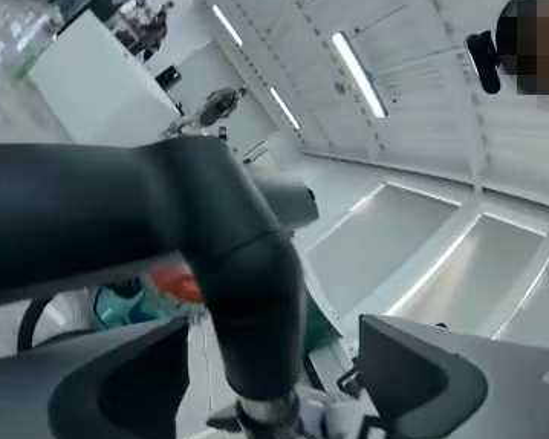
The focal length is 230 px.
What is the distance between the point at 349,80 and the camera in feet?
10.449

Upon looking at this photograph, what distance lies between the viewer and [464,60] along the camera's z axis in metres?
1.473

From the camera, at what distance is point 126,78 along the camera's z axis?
112.4 centimetres

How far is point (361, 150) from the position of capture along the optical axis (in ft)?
14.304

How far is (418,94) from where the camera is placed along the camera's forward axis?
2.234 metres

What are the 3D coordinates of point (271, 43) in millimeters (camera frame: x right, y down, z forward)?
(-75, -3724, 4148)

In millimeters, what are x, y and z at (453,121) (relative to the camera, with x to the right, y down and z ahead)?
(2006, -1084, 2070)

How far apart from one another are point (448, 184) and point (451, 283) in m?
1.486

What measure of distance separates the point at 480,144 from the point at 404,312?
1.954m

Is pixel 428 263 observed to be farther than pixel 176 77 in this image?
No

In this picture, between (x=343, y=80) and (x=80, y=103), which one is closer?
(x=80, y=103)

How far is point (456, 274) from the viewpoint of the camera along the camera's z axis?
1931 mm

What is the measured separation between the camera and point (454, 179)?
2.409 metres

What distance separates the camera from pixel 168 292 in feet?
1.887

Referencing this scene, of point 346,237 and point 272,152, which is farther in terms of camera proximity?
point 272,152

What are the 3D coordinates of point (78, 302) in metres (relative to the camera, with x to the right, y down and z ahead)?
(-0.662, 0.286, 0.627)

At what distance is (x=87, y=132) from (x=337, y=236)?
3275mm

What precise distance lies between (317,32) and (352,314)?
12.661 feet

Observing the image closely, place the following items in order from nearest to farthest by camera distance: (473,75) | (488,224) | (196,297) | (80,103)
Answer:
(196,297) < (80,103) < (473,75) < (488,224)

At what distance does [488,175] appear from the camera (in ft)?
6.505

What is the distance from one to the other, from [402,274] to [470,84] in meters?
2.038

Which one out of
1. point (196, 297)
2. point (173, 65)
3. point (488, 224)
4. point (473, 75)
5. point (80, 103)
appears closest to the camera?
point (196, 297)

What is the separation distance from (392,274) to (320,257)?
1160mm
